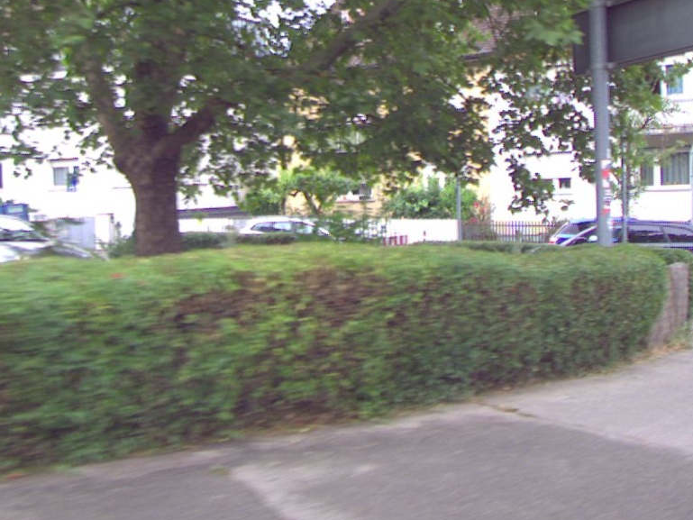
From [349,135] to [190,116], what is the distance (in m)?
4.64

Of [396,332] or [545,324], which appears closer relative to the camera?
[396,332]

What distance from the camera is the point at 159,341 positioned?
4.86 m

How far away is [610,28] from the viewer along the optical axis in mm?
9895

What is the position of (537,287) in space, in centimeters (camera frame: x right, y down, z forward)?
(147, 20, 716)

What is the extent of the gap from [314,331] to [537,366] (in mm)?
2718

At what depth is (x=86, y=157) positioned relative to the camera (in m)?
14.4

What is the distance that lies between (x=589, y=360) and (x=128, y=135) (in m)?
6.47

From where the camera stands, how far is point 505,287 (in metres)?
6.82

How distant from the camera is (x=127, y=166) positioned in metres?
11.6

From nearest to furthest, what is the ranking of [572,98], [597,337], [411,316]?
[411,316] → [597,337] → [572,98]

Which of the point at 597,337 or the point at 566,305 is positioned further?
the point at 597,337

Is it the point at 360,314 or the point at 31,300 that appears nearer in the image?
the point at 31,300

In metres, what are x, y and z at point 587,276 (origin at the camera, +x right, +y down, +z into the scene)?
(1.97, 0.12, 7.66)

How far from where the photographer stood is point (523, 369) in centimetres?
745

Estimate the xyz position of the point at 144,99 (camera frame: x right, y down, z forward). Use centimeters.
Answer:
(-232, -177, 1004)

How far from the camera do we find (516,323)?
708cm

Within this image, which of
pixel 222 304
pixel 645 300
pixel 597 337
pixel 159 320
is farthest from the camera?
pixel 645 300

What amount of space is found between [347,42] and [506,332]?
7.31 meters

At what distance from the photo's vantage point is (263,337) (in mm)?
5292

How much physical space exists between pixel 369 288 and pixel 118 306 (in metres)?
1.82

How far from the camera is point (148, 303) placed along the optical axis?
4.77 meters

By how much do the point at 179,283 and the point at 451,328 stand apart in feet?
7.56
